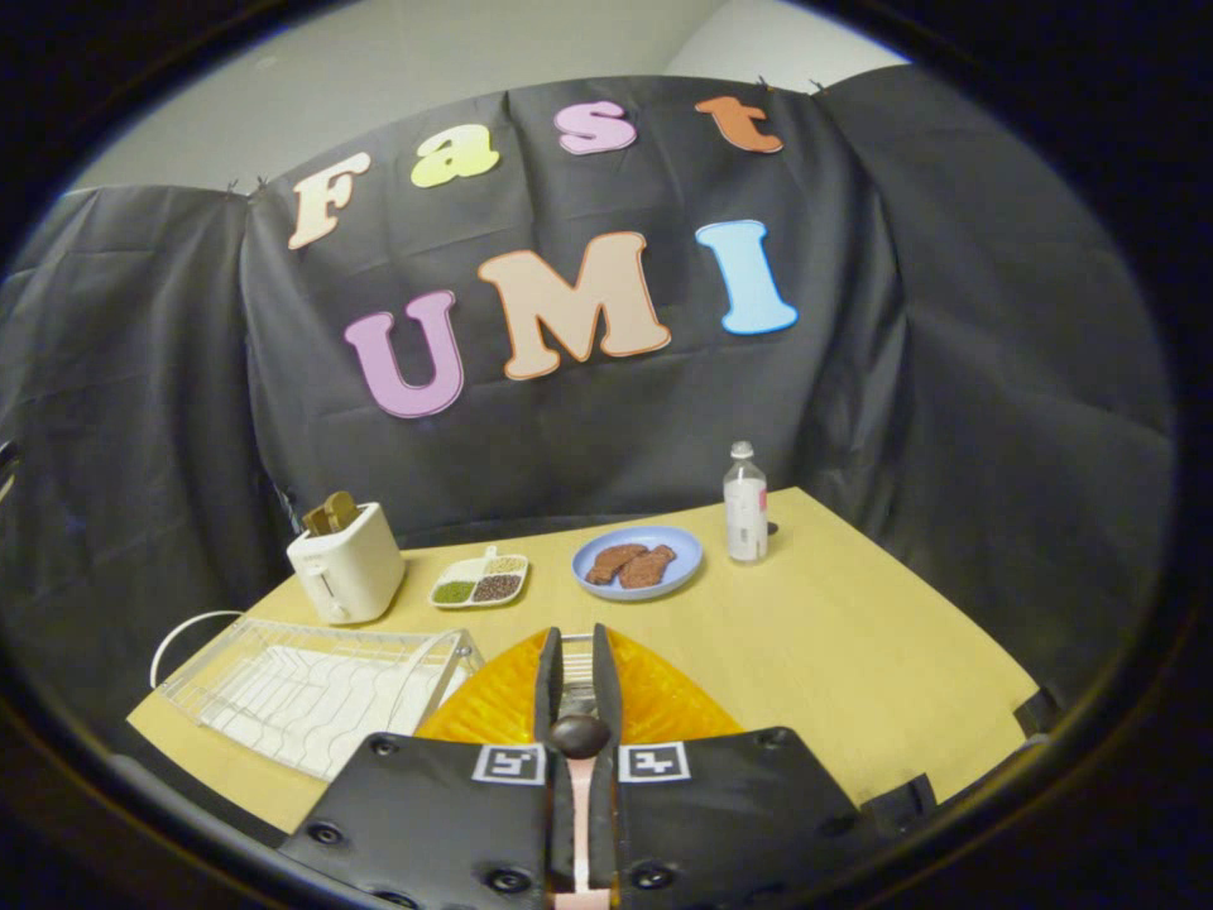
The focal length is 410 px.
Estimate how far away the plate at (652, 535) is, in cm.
64.2
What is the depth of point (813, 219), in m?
0.669
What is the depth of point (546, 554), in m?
0.756
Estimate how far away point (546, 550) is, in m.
0.768
